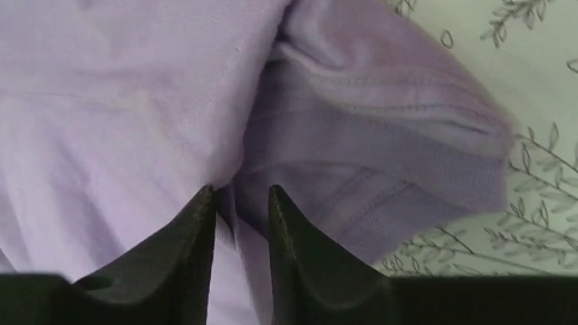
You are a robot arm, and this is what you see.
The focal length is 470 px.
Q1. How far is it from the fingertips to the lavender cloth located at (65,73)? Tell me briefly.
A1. Distance from the fingertips to the lavender cloth: 122 mm.

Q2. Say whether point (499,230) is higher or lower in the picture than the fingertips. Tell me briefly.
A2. Point (499,230) is lower in the picture.

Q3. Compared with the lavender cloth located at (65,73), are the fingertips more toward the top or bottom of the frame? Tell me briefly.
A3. The fingertips are closer to the bottom edge than the lavender cloth located at (65,73).

